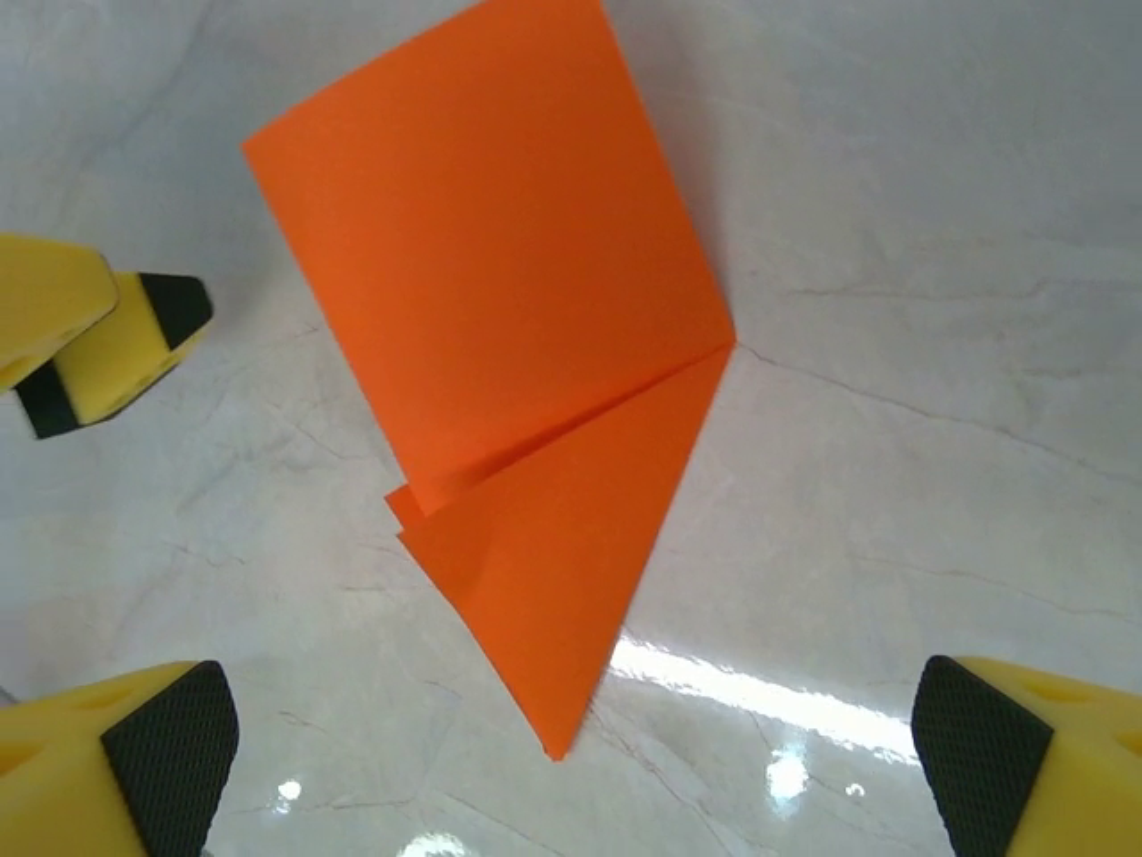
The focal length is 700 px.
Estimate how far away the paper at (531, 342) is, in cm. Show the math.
Physical size ≈ 14.7 cm
Edge pixels: (409, 40), (634, 594)
Size in pixels = sqrt((634 - 409)^2 + (594 - 40)^2) = 598 px
Distance from the camera = focal length * physical size / size in pixels = 700 * 14.7 / 598 = 17.2 cm
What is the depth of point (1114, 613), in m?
0.13
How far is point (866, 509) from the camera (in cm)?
15.5
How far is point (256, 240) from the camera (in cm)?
28.5
